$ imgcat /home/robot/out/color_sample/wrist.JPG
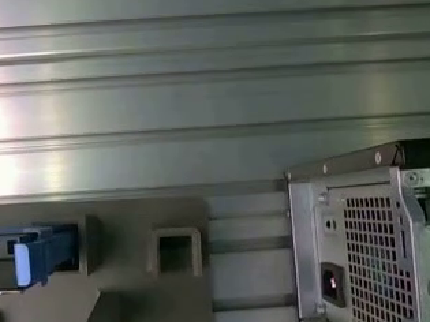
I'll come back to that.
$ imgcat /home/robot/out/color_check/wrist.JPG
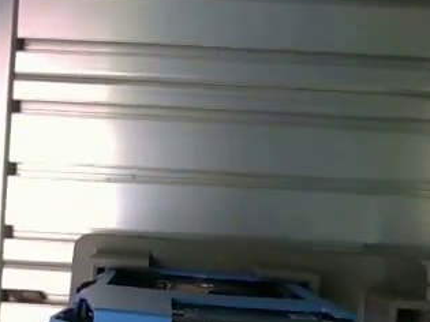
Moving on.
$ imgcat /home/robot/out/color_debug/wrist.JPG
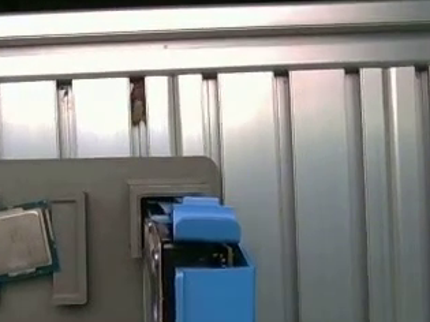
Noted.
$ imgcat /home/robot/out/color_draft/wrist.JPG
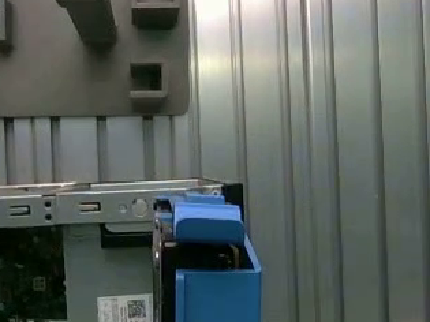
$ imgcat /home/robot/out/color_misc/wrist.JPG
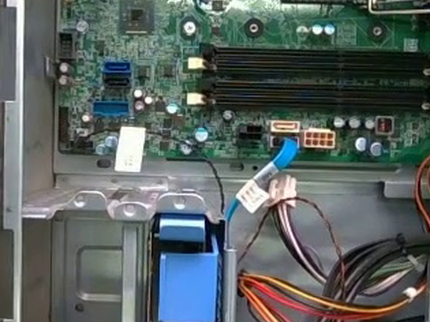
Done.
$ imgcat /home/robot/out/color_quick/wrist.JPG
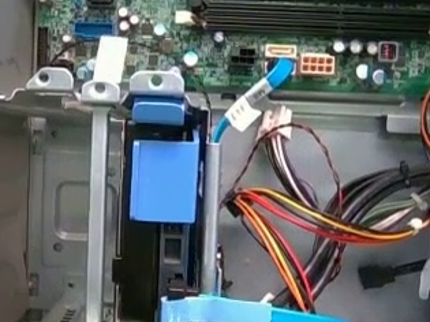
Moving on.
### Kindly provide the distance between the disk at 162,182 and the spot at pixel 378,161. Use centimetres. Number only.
19.6

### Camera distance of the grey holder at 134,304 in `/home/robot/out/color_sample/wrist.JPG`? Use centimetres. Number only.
35.7

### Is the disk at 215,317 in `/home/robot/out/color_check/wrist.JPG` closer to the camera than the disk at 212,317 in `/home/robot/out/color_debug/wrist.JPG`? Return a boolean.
False

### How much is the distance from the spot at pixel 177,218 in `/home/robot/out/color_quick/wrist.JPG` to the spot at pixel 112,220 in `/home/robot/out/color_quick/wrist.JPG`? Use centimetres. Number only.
2.2

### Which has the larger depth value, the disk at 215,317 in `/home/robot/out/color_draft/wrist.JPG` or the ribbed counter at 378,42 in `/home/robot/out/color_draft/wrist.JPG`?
ribbed counter

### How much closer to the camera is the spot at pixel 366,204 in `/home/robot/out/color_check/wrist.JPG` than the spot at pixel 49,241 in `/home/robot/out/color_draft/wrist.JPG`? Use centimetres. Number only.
8.0

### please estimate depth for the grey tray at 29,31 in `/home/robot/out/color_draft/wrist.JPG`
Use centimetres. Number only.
44.3

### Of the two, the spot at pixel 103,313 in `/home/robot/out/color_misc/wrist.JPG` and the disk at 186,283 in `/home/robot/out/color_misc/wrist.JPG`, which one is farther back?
spot at pixel 103,313 in `/home/robot/out/color_misc/wrist.JPG`

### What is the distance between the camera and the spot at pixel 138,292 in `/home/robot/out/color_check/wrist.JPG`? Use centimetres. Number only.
21.1

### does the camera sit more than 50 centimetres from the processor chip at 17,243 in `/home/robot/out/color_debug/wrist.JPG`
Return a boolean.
False

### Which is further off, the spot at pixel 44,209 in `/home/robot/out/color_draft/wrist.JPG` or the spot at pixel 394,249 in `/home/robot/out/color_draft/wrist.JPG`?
spot at pixel 394,249 in `/home/robot/out/color_draft/wrist.JPG`

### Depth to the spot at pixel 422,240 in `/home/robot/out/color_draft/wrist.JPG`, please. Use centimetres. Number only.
48.9

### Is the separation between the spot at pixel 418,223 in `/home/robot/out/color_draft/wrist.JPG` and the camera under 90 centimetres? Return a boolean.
True

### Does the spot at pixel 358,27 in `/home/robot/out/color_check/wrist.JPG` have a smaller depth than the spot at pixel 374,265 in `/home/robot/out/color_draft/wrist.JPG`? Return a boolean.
True

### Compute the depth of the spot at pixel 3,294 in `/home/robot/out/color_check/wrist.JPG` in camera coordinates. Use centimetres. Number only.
32.7

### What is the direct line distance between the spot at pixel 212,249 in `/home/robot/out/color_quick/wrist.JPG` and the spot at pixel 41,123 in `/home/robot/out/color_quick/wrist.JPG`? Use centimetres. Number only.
17.7

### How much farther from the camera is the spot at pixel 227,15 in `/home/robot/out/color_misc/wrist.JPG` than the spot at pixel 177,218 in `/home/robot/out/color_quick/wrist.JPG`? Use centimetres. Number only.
16.0

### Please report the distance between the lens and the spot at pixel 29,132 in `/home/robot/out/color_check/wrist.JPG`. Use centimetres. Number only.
33.2

